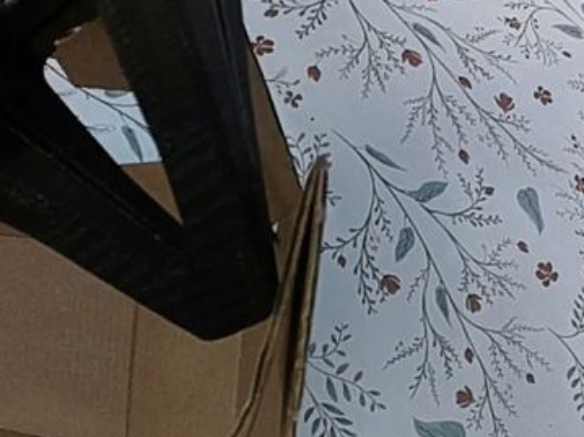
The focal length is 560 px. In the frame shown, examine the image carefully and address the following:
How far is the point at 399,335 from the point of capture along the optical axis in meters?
0.297

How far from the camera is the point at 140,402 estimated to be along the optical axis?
0.235 metres

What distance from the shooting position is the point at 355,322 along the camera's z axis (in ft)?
0.971

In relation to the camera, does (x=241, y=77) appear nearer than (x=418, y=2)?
Yes

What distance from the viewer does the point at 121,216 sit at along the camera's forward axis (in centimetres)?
8.2

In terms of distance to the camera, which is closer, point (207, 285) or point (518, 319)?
point (207, 285)

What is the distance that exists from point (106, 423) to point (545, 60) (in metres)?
0.400

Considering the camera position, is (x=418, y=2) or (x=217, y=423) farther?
(x=418, y=2)

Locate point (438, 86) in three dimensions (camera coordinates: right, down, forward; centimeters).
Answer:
(10.1, -9.1, 36.8)

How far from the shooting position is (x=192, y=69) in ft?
0.220

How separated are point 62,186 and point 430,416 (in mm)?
258

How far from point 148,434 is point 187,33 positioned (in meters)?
0.212

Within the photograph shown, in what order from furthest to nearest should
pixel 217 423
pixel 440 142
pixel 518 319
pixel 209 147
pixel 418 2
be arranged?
pixel 418 2
pixel 440 142
pixel 518 319
pixel 217 423
pixel 209 147

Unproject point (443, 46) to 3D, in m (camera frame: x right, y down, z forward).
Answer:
(0.111, -0.126, 0.383)

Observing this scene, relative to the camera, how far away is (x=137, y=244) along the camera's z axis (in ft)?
0.269

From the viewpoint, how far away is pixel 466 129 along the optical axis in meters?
0.358

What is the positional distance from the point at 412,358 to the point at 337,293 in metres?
0.055

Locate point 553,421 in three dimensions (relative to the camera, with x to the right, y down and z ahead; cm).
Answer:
(16.0, 12.0, 29.4)

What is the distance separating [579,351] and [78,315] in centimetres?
29.4

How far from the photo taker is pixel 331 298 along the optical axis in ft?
0.980

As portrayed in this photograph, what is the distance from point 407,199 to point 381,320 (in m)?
0.077

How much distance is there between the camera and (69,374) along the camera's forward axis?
0.782 feet

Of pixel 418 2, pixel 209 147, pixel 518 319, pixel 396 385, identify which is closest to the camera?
pixel 209 147
